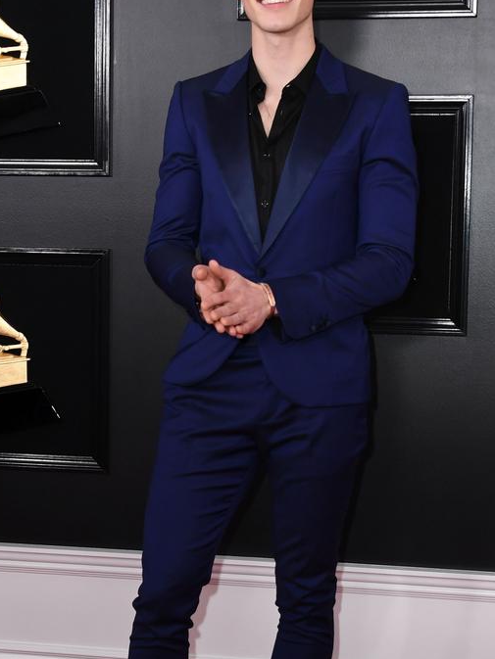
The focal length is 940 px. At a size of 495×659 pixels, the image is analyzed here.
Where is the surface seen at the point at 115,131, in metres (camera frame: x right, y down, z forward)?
(-0.39, -0.58, 2.75)

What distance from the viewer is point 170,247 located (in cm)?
222

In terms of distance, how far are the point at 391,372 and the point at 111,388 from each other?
0.84 meters

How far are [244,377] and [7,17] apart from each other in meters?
1.39

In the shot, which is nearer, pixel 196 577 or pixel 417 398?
pixel 196 577

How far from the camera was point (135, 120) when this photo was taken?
2.73 meters

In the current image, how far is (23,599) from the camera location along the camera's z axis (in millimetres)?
2937

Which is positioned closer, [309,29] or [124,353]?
[309,29]

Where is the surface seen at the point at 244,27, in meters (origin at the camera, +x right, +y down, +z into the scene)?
(-0.01, -0.86, 2.64)

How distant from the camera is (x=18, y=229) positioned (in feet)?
9.26

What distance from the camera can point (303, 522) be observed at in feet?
7.21

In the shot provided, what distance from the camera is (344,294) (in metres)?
2.06

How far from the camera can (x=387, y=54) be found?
2609 millimetres

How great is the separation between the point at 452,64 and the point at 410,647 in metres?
1.69

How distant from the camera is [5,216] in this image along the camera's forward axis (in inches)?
111

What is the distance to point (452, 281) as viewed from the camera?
2.67 m

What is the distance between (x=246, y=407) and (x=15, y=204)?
3.63ft

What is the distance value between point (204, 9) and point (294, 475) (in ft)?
4.47

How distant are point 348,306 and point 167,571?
738 millimetres

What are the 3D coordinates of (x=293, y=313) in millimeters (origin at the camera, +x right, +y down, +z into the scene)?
(100, -34, 2021)

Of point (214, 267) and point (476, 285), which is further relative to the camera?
point (476, 285)
